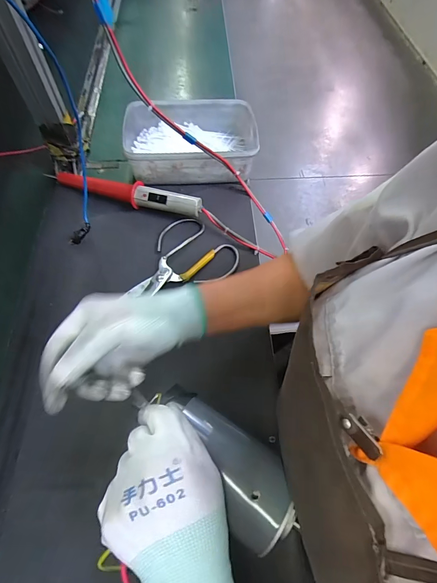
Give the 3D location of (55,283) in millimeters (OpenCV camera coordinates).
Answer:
(-238, -12, 452)

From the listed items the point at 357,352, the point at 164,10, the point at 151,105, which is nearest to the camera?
the point at 357,352

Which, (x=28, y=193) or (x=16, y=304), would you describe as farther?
(x=28, y=193)

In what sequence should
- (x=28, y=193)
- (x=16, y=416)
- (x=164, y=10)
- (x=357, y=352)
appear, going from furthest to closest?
1. (x=164, y=10)
2. (x=28, y=193)
3. (x=16, y=416)
4. (x=357, y=352)

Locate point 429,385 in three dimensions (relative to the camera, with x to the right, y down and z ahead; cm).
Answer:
(10.5, 4.7, 15.4)

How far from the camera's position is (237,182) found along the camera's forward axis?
548mm

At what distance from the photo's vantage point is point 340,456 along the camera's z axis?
175 millimetres

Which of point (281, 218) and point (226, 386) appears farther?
point (281, 218)

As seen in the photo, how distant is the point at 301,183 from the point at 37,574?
5.558 ft

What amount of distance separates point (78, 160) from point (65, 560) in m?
0.56

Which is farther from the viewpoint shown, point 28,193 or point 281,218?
point 281,218

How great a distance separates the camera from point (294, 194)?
1.57 m

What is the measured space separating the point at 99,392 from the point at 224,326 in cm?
13.9

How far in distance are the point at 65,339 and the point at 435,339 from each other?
0.27m

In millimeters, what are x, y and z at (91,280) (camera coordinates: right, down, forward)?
(-187, -17, 454)

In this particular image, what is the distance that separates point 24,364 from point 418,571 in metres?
0.42

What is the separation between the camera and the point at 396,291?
0.630ft

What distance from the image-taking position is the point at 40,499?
12.72 inches

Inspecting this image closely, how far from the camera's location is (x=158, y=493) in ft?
0.69

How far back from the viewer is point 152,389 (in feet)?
1.19

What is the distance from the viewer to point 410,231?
20.0 centimetres

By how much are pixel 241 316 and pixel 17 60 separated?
462 mm

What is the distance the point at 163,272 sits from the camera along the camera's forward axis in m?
0.45
